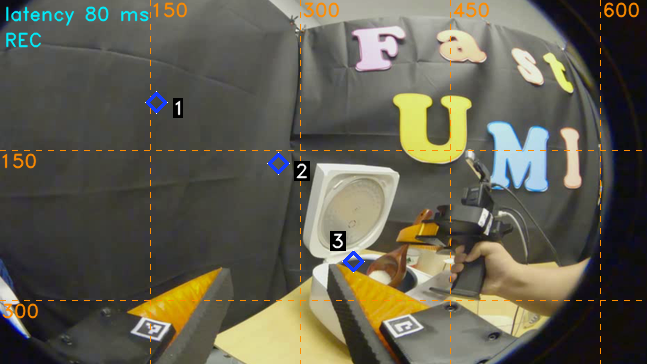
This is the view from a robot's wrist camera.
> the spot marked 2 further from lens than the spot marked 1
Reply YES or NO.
YES.
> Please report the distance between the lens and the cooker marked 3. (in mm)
618
